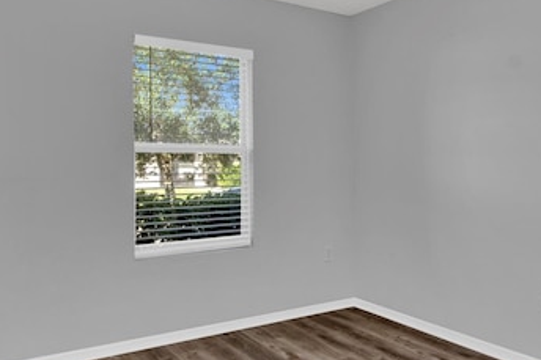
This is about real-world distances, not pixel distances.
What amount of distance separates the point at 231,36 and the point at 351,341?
2.40 meters

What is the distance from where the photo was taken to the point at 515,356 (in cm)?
311

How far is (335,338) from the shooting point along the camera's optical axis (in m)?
3.60

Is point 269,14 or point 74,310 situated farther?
point 269,14

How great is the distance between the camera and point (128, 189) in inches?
134

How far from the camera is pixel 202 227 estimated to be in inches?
149

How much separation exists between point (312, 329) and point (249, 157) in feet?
4.62

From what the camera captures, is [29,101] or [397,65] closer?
[29,101]

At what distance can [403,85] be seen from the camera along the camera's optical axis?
13.0 ft

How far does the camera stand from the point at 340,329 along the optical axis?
382 centimetres

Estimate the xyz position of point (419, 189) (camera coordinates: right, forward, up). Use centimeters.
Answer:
(114, 382, -7)

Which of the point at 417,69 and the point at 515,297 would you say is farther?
the point at 417,69

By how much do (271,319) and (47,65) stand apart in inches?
95.8

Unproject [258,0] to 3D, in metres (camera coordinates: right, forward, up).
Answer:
(-0.09, 3.96, 1.40)

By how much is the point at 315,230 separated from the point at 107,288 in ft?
5.72

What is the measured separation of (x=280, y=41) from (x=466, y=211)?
76.6 inches

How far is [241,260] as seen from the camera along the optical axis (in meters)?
3.88

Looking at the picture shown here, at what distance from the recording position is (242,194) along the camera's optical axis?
399 centimetres

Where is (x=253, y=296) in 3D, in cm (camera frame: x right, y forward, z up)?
(-12, 395, -91)

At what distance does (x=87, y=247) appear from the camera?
10.8 ft

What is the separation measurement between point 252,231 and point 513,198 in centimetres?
188
